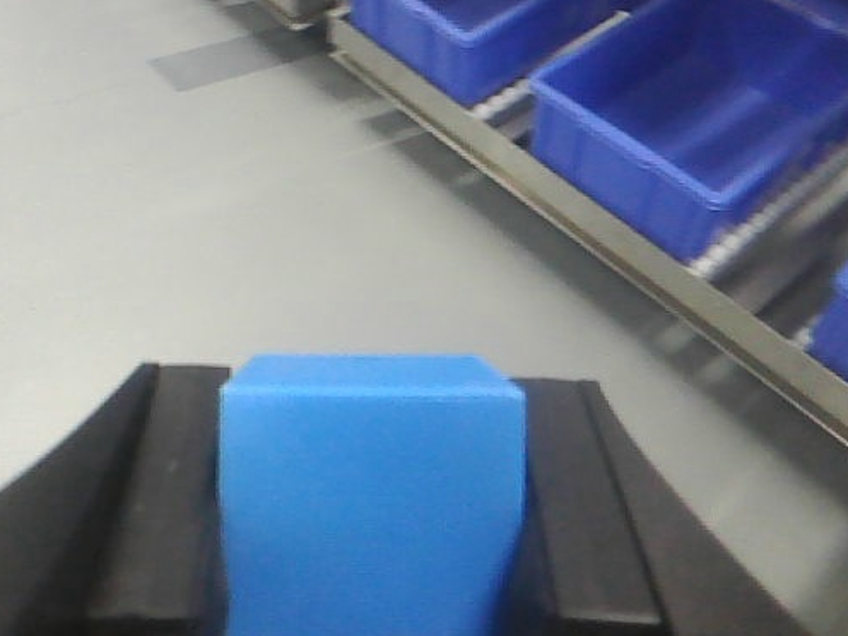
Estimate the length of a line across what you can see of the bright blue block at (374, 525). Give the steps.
Real size ≈ 3.5 cm
Edge pixels: (220, 524), (520, 526)
Apparent size = √((520 − 220)² + (526 − 524)²) = 300 px
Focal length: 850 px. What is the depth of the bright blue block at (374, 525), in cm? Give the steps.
Depth = focal length × real size ÷ apparent size = 850 × 3.5 ÷ 300 = 9.9 cm
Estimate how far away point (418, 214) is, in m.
1.646
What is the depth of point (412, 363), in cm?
11.0
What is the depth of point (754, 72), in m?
1.526
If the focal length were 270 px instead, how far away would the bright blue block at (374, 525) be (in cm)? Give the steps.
Depth = focal length × real size ÷ apparent size = 270 × 3.5 ÷ 300 = 3.1 cm
